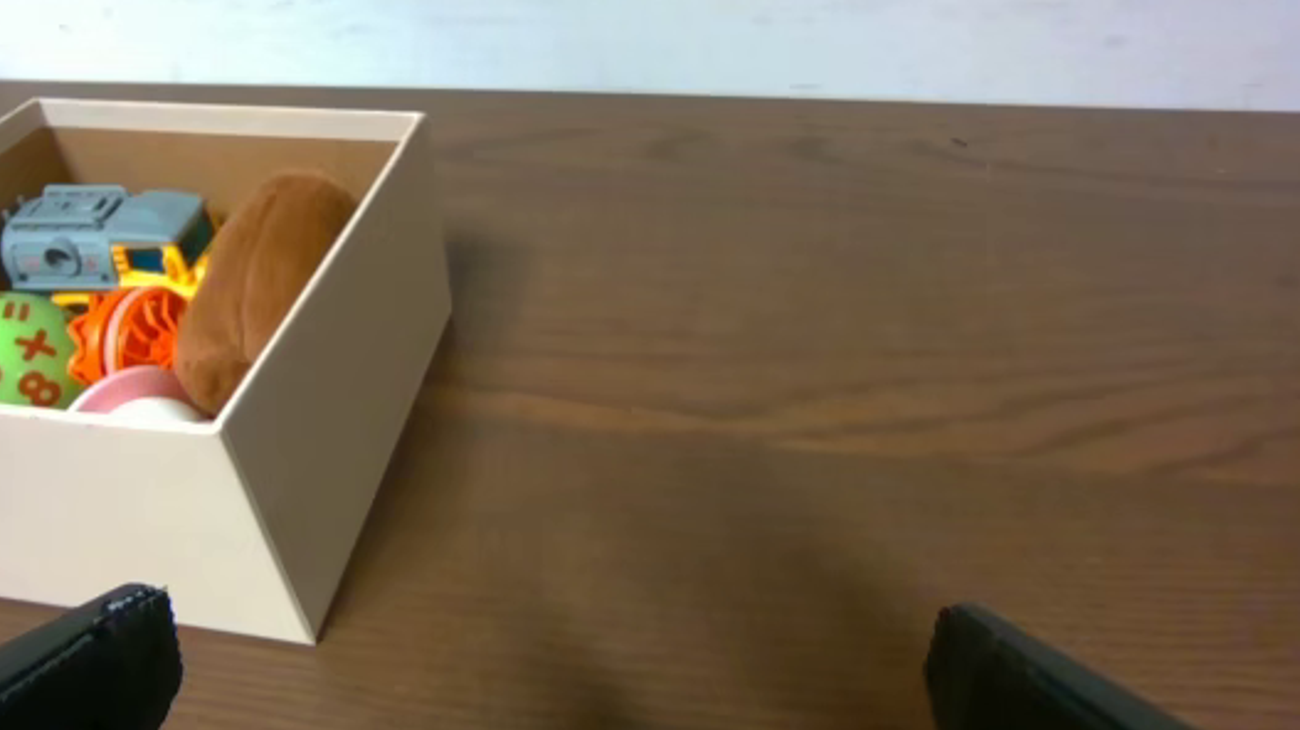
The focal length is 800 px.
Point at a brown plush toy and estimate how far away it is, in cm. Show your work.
Location: (275, 237)
Edge pixels: (180, 381), (318, 174)
Size in the image = sqrt((318 - 180)^2 + (381 - 174)^2) = 249 px
True size ≈ 9.5 cm
Distance from the camera = focal length * true size / size in the image = 800 * 9.5 / 249 = 30.5 cm
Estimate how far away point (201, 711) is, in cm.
25.2
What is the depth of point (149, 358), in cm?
30.9
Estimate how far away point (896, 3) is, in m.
0.532
